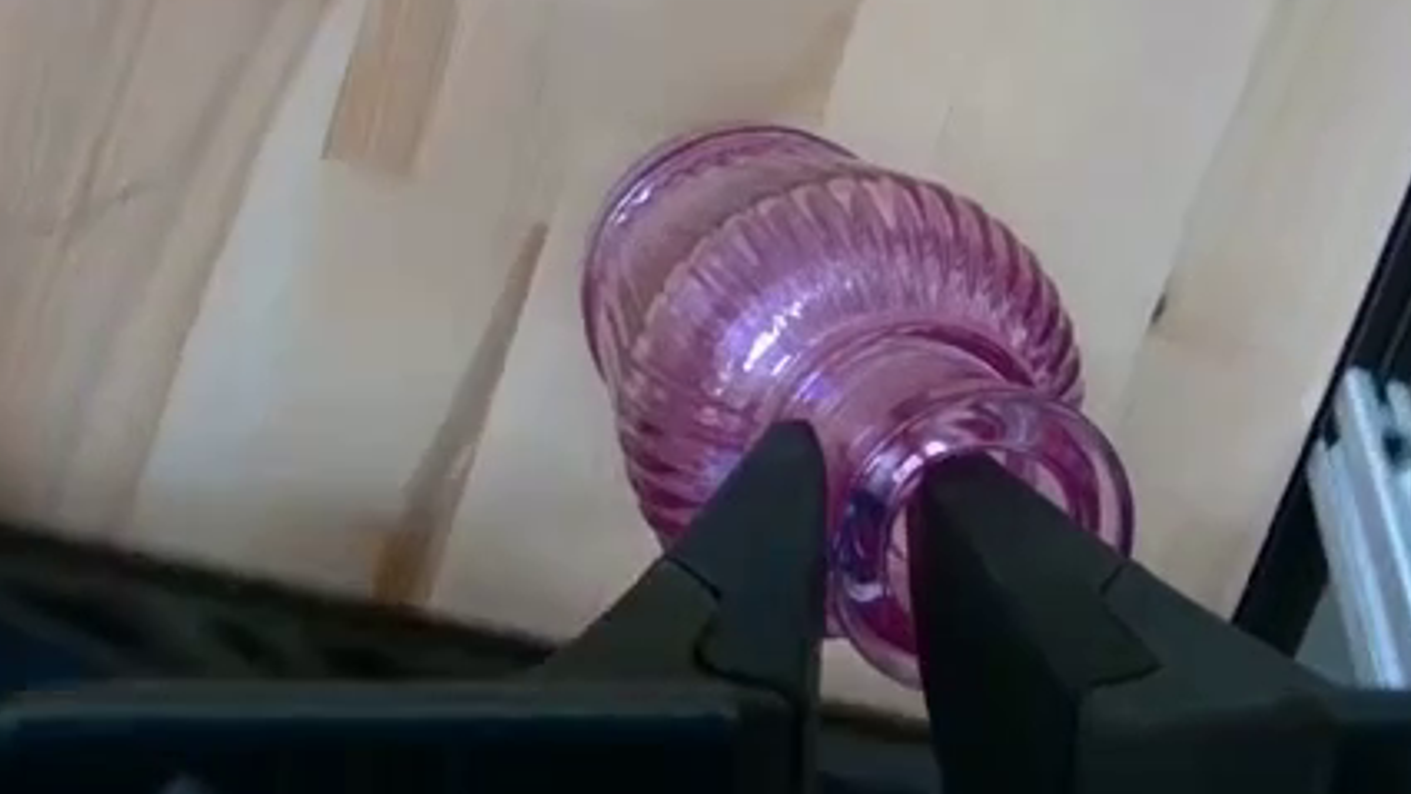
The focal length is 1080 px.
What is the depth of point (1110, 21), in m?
0.23
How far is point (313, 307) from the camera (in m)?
0.20
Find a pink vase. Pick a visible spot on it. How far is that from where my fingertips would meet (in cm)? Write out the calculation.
Where the fingertips would meet: at (877, 476), depth ≈ 11.0 cm
Pink vase: at (811, 294), depth ≈ 12.3 cm
Ahead = object depth − fingertip depth = 12.3 − 11.0 = 1.3 cm
Right of the fingertips ≈ -0.6 cm
Down from the fingertips ≈ -1.8 cm
Total distance = √(ahead² + right² + down²) = √(1.3² + (-0.6)² + (-1.8)²) = 2.3 cm
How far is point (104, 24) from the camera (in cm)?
18.8
